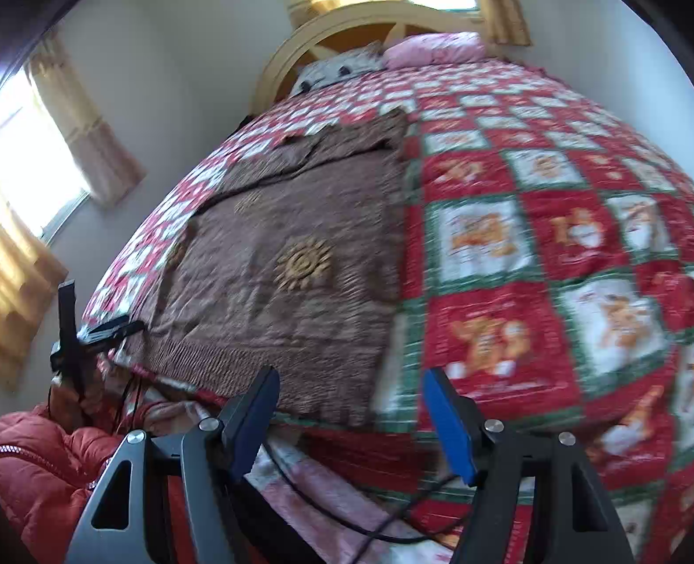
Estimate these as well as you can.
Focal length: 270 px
Prompt: Report the depth value at the spot at pixel <475, 329>.
Response: 15.0 centimeters

Prompt: Compute the depth of the spot at pixel <135, 270> in camera coordinates.
Response: 45.5 centimeters

Prompt: Distance from camera to the spot at pixel <213, 276> minus distance to the spot at pixel <275, 302>: what is it?
Response: 7.1 centimeters

